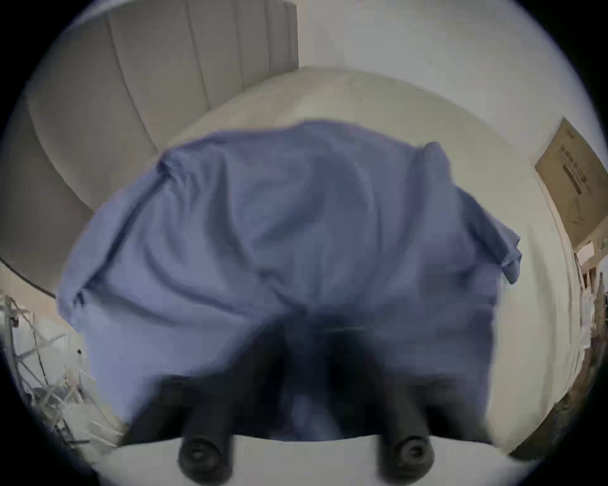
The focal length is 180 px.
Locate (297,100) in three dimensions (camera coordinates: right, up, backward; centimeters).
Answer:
(-1.4, 28.6, -28.4)

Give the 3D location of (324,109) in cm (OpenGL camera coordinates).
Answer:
(3.5, 23.1, -25.4)

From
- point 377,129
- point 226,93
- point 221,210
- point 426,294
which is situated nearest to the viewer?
point 426,294

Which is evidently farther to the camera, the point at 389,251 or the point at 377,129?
the point at 377,129

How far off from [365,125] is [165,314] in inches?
13.33

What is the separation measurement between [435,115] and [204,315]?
0.596 metres

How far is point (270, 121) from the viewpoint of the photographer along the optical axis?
235 millimetres

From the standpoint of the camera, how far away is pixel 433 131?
0.804 ft

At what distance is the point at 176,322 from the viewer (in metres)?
0.115

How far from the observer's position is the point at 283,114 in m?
0.246

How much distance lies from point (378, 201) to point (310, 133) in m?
0.111

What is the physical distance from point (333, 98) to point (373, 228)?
324mm

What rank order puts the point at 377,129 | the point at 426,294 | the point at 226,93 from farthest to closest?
1. the point at 226,93
2. the point at 377,129
3. the point at 426,294

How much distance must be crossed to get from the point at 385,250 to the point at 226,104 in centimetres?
44.3

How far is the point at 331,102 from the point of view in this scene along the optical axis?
0.274 metres

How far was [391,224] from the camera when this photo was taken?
0.136m

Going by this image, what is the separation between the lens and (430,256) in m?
0.123

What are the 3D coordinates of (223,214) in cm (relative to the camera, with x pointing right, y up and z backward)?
(-7.0, 2.6, -14.5)

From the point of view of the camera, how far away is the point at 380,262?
0.124 metres

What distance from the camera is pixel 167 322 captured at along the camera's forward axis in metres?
0.115

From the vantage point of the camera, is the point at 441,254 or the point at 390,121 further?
the point at 390,121

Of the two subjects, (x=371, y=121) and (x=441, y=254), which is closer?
(x=441, y=254)

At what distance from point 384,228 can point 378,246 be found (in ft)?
0.057
